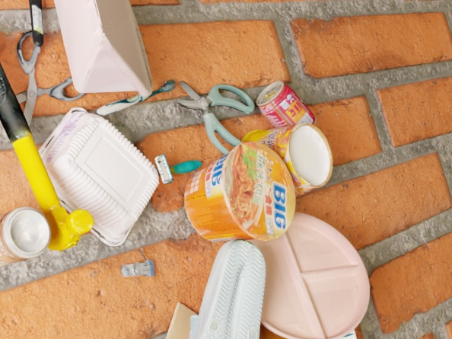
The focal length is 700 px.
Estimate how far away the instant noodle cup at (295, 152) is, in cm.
116.2
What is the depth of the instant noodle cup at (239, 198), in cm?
106.5
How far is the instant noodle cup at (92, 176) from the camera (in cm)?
95.8
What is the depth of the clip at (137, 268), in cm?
98.3
